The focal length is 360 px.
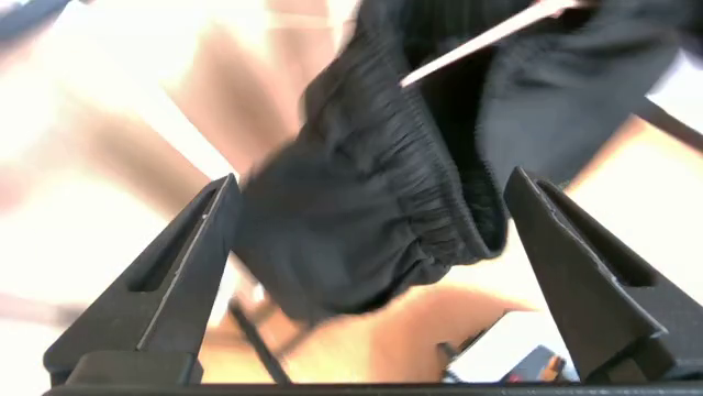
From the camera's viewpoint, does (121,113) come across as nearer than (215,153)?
Yes

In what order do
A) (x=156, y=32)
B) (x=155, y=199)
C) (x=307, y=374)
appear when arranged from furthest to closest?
(x=307, y=374), (x=155, y=199), (x=156, y=32)

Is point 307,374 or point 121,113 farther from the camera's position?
point 307,374

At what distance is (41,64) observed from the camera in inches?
20.84

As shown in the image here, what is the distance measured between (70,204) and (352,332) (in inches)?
37.62

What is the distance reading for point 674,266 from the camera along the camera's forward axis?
1217 millimetres

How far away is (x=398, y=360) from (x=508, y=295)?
1.487ft

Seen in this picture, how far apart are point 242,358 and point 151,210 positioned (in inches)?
29.86

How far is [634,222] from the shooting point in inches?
51.13

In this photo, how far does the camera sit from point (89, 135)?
2.103ft

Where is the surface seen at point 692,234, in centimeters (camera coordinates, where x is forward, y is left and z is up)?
(125.1, -121.6, -13.4)

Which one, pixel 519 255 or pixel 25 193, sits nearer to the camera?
pixel 25 193

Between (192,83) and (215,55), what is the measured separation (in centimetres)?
7.1

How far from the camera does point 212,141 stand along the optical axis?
827 millimetres

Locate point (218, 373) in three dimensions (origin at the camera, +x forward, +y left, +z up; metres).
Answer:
(1.319, 0.479, -0.652)

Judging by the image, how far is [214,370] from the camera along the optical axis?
1323mm

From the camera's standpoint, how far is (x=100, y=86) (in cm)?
59.9

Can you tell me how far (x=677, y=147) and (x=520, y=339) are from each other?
1.079 meters

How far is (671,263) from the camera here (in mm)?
1223

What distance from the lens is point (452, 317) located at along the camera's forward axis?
1275 mm

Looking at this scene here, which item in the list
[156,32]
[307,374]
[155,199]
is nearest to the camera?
[156,32]

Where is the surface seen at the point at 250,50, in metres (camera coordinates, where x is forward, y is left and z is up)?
(0.715, 0.193, 0.293)

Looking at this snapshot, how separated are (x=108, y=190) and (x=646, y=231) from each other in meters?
1.666
